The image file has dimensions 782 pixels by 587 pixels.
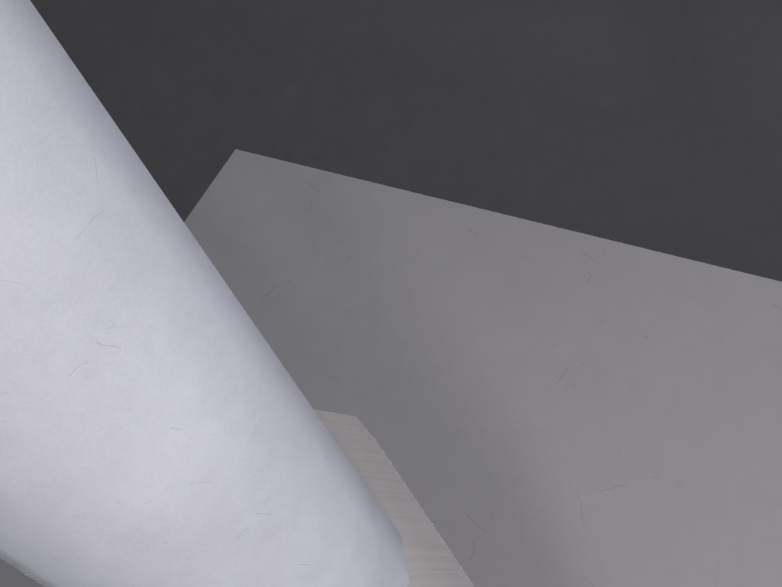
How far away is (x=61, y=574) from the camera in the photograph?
255 millimetres

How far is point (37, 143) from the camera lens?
183 millimetres

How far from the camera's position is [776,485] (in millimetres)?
585

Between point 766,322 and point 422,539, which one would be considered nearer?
point 422,539

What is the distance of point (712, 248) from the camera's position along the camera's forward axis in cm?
146.9

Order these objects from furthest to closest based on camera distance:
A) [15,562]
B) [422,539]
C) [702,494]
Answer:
[702,494]
[422,539]
[15,562]

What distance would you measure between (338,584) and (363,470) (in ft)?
0.311

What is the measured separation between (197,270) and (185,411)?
0.030 meters

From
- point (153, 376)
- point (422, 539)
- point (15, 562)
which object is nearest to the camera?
point (153, 376)

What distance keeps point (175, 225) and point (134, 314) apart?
29 mm

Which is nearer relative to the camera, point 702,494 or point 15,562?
point 15,562

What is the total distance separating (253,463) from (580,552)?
350 mm

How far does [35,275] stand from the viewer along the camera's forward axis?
0.616ft

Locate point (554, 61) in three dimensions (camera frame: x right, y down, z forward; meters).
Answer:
(0.249, -0.353, 1.731)

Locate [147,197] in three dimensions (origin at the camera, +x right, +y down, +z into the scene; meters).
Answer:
(-0.048, -0.019, 0.221)

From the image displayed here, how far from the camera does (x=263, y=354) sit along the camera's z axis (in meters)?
0.276

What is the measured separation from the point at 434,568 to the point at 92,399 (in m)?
0.205

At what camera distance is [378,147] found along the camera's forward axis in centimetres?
166.0

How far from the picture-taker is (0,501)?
0.725 ft

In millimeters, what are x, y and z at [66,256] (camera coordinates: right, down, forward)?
(-55, -6, 191)

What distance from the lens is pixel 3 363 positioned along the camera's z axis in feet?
0.627

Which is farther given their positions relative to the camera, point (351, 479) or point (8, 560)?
point (351, 479)

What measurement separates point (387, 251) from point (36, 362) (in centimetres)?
52.5
